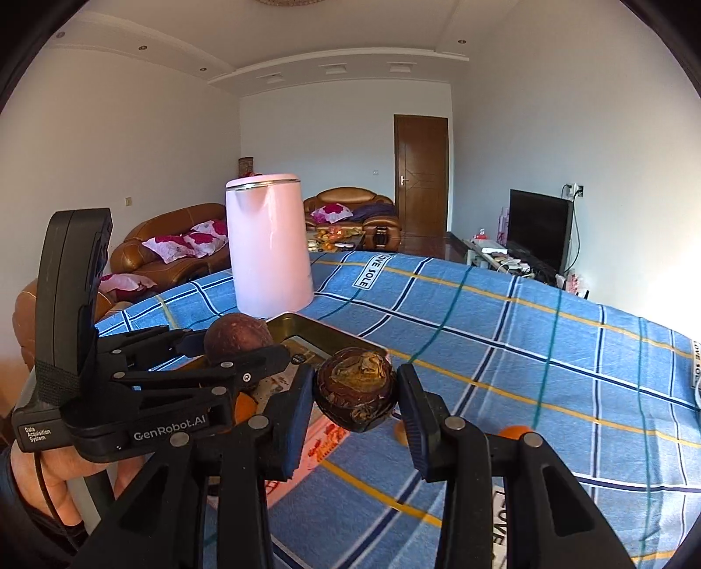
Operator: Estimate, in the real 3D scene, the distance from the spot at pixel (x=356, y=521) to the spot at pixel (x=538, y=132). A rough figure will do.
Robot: around 2.3 m
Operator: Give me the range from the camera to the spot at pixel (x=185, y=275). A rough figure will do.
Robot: around 1.8 m
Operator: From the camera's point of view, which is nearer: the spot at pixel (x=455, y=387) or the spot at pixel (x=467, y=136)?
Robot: the spot at pixel (x=455, y=387)
